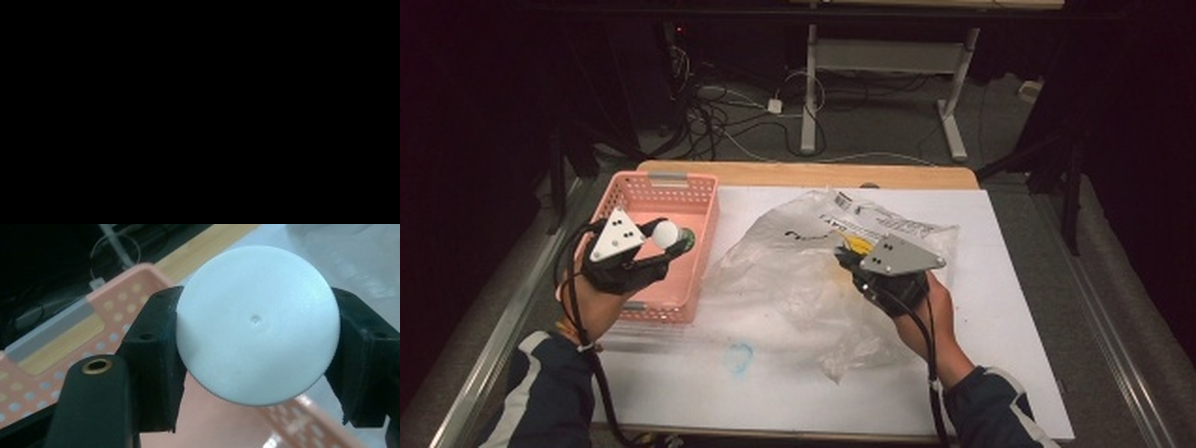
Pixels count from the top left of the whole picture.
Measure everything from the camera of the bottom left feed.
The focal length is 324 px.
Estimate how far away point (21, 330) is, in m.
1.605
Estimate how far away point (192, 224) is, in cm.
187.8
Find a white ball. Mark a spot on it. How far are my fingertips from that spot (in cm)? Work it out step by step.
Where the fingertips would meet: pixel (248, 320), depth ≈ 10.8 cm
White ball: pixel (256, 325), depth ≈ 9.3 cm
Forward = object depth - fingertip depth = 9.3 - 10.8 = -1.5 cm
Right of the fingertips ≈ 0.2 cm
Down from the fingertips ≈ 0.2 cm
Distance = √(forward² + right² + down²) = √((-1.5)² + 0.2² + 0.2²) = 1.5 cm
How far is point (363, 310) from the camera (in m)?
0.095
